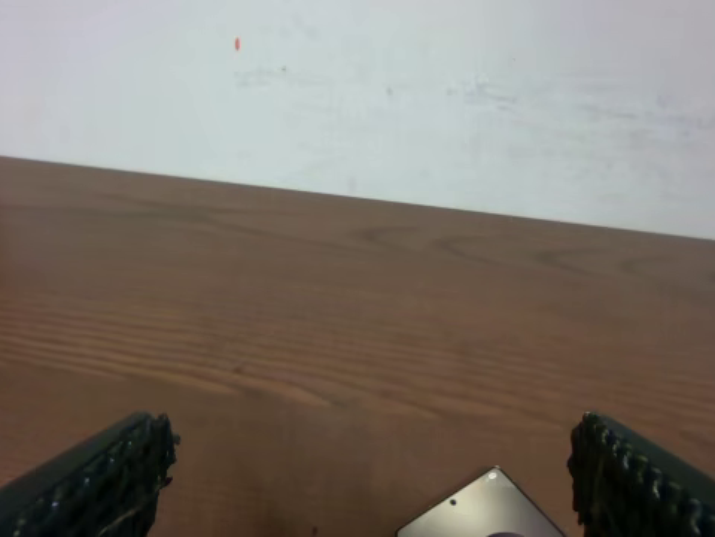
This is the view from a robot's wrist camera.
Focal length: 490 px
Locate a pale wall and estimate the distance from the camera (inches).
(413, 90), 22 inches

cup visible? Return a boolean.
False

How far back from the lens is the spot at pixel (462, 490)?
10 inches.

